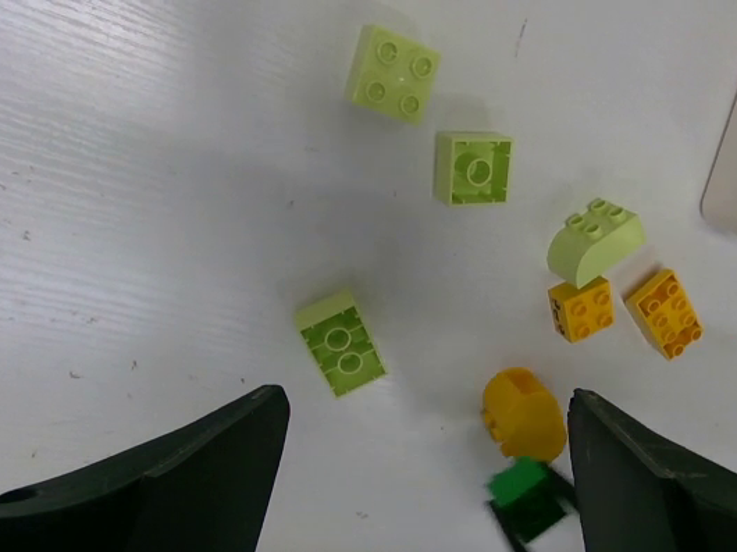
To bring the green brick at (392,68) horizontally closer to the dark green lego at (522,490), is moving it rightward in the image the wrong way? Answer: no
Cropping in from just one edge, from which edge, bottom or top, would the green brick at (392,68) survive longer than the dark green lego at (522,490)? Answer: bottom
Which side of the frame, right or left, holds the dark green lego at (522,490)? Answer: right
